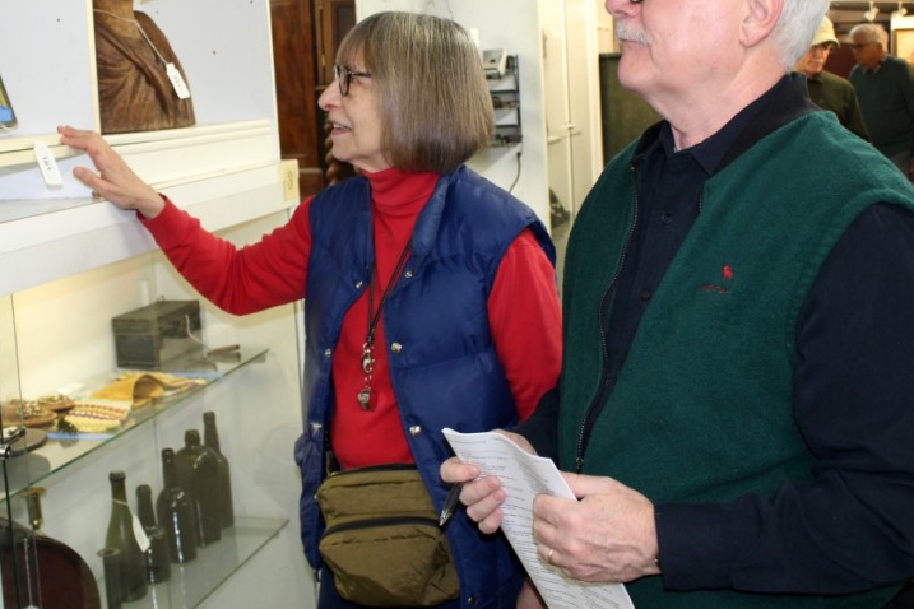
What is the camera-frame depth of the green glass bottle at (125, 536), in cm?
214.5
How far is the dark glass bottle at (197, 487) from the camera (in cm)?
246.5
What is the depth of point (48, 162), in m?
1.718
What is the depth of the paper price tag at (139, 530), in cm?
219.1
